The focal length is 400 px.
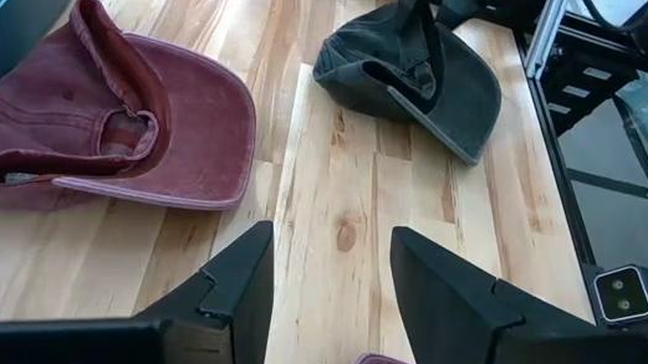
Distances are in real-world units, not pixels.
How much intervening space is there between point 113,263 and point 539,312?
29.6 cm

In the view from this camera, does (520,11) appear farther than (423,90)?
Yes

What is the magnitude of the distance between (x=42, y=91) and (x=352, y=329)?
0.318m

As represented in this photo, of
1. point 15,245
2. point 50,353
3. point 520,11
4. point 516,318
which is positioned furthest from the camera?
point 520,11

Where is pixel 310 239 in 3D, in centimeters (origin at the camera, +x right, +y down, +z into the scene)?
(-1.2, 4.9, 34.6)

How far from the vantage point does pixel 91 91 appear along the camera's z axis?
334 millimetres

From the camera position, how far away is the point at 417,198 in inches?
15.84

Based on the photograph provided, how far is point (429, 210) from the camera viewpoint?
399 millimetres

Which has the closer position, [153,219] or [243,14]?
[153,219]

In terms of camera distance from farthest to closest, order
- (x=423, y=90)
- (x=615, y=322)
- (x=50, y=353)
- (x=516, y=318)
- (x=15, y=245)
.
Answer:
(x=423, y=90)
(x=615, y=322)
(x=15, y=245)
(x=516, y=318)
(x=50, y=353)

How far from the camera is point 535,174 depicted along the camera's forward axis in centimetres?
47.0

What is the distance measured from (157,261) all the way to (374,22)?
36.9 cm

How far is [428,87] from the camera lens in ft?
1.511

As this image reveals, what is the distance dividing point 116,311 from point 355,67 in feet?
0.996

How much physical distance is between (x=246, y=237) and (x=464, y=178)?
0.379 m

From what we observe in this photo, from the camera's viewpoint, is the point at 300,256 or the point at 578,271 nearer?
the point at 300,256

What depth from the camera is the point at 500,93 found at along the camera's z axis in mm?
491

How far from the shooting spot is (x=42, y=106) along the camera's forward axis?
1.042ft

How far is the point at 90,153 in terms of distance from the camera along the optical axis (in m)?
0.311

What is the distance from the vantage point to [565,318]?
6.3 centimetres

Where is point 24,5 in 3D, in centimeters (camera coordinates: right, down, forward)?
(-24.2, -14.3, 31.2)

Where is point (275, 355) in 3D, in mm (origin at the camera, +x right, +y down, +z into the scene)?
(-35, 125, 290)

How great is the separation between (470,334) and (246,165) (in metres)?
0.302
